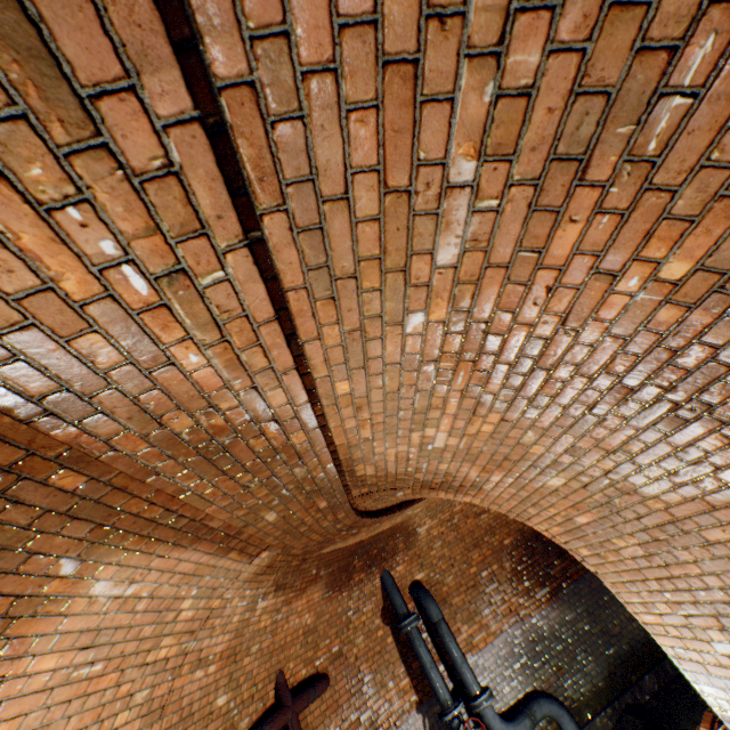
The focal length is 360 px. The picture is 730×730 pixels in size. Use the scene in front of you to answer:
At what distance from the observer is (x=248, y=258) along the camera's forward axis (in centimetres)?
103

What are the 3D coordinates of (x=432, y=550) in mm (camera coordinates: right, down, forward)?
(1349, 3686, 7258)

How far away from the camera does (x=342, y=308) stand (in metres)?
1.48

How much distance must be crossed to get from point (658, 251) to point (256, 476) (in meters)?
2.10

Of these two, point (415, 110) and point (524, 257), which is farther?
point (524, 257)

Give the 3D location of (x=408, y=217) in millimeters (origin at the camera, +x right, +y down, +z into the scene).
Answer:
(140, -470, 1161)

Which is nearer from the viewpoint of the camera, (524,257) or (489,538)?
(524,257)

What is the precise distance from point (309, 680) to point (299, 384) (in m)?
6.07

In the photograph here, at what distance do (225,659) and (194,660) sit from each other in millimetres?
759

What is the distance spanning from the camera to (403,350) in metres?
1.78

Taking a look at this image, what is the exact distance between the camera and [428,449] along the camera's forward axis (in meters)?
2.97

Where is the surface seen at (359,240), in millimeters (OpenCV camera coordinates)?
(-17, -415, 1212)

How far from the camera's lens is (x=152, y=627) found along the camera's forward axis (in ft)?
8.68

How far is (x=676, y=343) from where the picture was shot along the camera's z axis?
1436 millimetres

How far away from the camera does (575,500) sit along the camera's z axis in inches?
113

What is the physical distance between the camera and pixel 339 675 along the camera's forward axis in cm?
588

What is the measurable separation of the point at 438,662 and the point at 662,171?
324 inches

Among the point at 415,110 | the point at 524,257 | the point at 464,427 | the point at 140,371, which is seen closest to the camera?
the point at 415,110

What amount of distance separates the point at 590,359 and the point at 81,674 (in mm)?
3291

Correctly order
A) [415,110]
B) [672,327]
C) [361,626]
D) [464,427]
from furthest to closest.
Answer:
[361,626], [464,427], [672,327], [415,110]

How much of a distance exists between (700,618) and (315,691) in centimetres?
497

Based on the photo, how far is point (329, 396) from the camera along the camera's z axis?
6.65 feet
